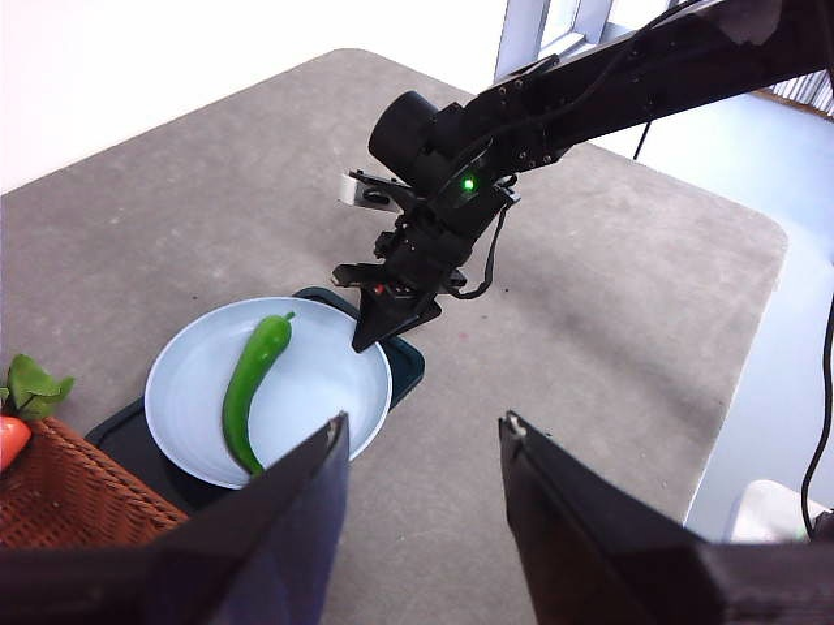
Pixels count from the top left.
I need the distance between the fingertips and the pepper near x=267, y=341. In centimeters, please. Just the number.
44.8
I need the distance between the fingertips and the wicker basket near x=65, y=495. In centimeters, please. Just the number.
40.2
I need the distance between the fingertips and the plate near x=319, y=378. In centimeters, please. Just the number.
43.0
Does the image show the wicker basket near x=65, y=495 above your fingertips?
no
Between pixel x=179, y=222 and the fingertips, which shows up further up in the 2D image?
pixel x=179, y=222
